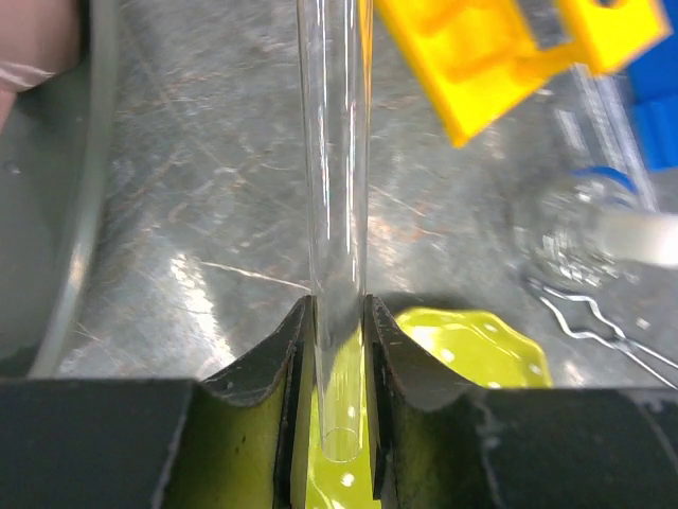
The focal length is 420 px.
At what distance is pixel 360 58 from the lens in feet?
0.376

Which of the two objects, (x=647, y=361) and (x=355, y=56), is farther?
(x=647, y=361)

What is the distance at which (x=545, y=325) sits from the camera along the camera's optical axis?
0.312m

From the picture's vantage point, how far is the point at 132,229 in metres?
0.237

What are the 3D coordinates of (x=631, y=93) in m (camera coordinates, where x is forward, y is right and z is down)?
(0.302, 0.211, -0.119)

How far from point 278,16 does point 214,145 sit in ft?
0.275

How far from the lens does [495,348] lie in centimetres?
29.3

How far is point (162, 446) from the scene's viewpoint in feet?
0.103

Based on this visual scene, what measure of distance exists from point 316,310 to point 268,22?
0.184 metres

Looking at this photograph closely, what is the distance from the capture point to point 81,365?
24.0cm

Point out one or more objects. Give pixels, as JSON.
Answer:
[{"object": "thin clear tube", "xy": [334, 160]}]

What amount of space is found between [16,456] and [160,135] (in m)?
0.234

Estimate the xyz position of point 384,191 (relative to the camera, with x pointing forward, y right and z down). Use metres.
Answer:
(0.269, 0.025, -0.042)

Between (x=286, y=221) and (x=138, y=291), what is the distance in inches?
3.79

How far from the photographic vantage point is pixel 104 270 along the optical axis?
0.237m

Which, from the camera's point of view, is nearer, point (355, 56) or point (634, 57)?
point (355, 56)

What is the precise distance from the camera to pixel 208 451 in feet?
0.130

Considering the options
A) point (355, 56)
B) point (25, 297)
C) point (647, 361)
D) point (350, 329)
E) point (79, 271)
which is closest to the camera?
point (355, 56)
